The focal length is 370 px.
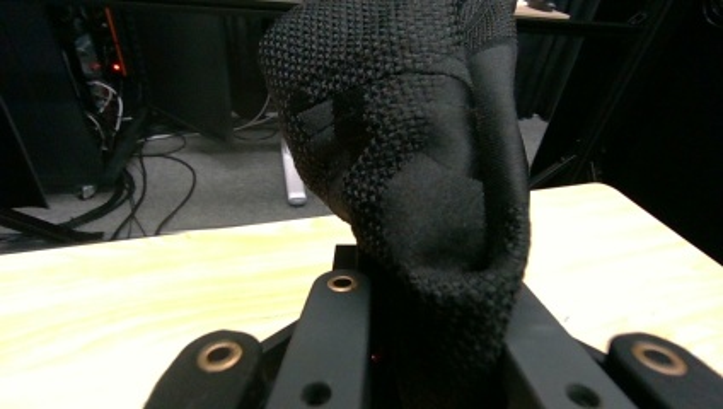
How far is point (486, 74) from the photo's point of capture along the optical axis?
7.1 cm

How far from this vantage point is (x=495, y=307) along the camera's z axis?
6.2cm

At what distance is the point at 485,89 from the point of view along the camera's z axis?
0.233 ft
